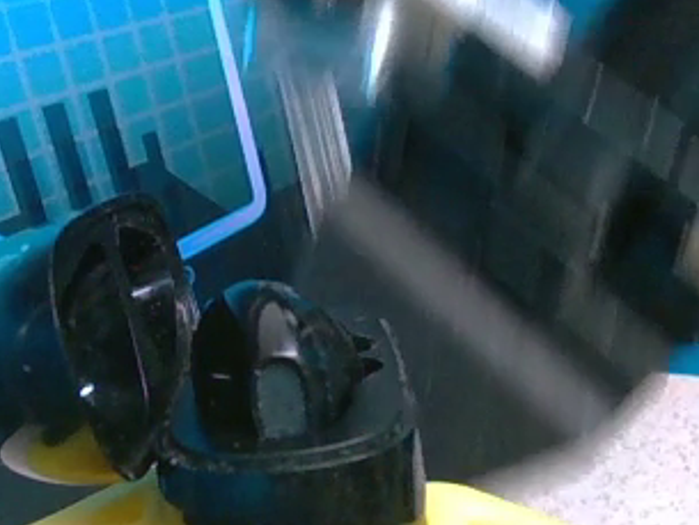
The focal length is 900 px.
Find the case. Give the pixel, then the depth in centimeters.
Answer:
(292, 450), 6.5 centimeters

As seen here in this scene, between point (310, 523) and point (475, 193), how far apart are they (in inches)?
3.76

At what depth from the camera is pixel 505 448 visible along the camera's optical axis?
143 millimetres

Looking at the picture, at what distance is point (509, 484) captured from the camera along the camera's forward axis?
14.4 cm

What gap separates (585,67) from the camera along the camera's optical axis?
0.554 feet

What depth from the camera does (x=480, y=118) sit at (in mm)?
151

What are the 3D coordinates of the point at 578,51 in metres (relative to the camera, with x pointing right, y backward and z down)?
(0.044, -0.173, -0.041)

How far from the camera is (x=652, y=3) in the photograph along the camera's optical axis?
6.42 inches

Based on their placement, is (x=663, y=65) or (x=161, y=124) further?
(x=161, y=124)

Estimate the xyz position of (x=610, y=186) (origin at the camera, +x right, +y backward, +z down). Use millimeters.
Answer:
(41, -143, -12)

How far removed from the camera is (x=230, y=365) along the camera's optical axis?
0.225 feet

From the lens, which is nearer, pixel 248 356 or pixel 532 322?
pixel 248 356

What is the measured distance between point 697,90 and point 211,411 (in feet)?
0.393

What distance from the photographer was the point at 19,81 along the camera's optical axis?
0.615 m

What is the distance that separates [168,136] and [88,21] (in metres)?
0.115

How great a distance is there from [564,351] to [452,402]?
0.77 inches

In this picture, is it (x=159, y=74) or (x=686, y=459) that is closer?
(x=686, y=459)

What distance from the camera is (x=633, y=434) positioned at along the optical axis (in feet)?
2.051
